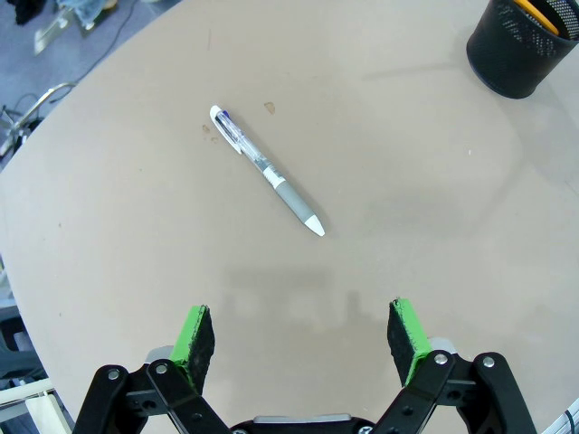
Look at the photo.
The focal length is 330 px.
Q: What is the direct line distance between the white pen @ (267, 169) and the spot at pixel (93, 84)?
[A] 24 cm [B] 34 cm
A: [A] 24 cm
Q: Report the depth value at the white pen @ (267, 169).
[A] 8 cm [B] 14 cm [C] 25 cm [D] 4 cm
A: [C] 25 cm
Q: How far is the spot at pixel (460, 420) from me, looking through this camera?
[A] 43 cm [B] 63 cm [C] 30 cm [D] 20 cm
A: [D] 20 cm
